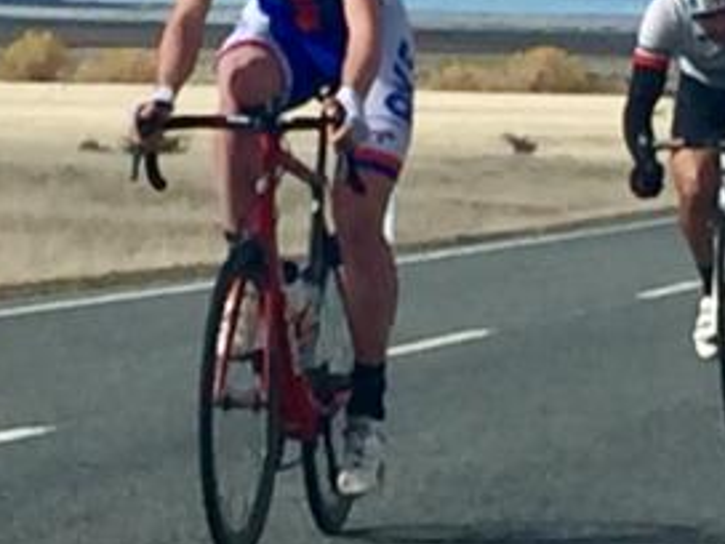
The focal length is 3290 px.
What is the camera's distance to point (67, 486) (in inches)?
409

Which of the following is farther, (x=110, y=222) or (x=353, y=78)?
(x=110, y=222)

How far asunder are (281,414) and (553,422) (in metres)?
3.82

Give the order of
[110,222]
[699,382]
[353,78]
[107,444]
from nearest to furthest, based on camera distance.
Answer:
1. [353,78]
2. [107,444]
3. [699,382]
4. [110,222]

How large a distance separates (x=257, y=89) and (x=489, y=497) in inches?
82.3

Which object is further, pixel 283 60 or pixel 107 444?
pixel 107 444

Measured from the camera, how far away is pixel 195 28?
864 centimetres

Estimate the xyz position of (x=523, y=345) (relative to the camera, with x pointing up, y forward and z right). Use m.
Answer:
(-0.36, 16.23, 0.80)

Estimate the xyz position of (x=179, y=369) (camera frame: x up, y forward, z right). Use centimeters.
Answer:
(-43, 1470, -81)

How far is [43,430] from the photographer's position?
1203 centimetres

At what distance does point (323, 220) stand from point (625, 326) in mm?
8787

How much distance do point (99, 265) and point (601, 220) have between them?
30.3 ft

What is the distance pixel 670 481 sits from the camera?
10.7 meters

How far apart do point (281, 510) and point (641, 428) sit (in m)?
2.93

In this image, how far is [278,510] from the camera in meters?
9.77

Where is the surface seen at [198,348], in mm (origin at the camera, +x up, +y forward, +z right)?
(-365, 15864, -787)

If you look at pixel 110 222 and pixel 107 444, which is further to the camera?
pixel 110 222

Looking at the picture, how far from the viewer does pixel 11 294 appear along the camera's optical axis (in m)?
20.0

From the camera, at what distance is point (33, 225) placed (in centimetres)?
3379

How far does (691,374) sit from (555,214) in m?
23.9

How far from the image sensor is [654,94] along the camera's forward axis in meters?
11.4

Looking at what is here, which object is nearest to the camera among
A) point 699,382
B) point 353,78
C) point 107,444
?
point 353,78

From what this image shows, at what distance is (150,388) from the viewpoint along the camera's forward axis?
45.2ft
